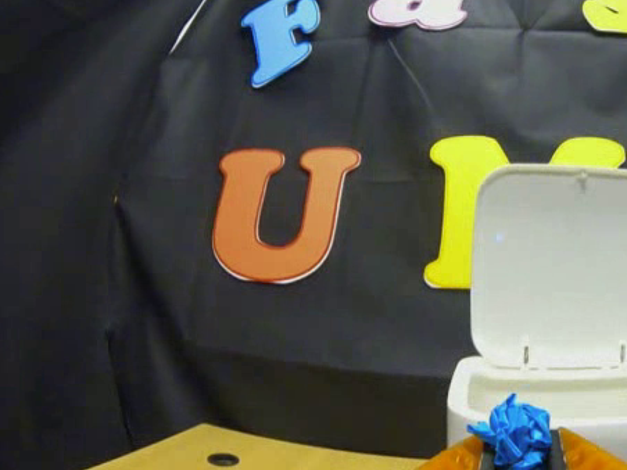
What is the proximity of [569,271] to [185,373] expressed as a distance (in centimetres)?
77.8

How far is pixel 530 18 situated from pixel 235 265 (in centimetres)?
79.1

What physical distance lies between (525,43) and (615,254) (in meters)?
0.63

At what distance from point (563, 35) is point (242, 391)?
99.0 cm

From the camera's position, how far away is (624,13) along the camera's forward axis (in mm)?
641

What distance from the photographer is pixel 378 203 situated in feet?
2.52

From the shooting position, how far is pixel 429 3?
80.7 centimetres

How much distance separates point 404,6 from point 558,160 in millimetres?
511

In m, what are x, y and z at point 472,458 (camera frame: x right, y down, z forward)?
(0.043, 0.082, 0.119)

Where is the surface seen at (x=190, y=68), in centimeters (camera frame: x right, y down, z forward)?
(-33.2, -42.0, 96.3)

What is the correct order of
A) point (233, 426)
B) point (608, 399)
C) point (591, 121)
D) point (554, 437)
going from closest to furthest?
point (554, 437) < point (608, 399) < point (591, 121) < point (233, 426)

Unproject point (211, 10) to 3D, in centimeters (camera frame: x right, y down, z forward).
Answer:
(-33.7, -62.1, 99.9)

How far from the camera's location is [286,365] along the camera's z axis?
0.76 m

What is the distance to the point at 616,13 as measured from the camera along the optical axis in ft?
2.13

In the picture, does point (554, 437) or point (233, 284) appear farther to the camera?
point (233, 284)

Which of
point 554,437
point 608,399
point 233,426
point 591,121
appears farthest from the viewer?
point 233,426

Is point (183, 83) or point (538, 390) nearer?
point (538, 390)

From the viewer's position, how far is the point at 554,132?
66.5 centimetres

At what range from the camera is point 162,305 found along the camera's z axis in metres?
0.87

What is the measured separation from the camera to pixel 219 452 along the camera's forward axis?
2.180ft

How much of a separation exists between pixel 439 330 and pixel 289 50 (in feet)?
2.36

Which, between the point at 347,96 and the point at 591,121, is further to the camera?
the point at 347,96

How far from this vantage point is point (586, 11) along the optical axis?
0.67 metres
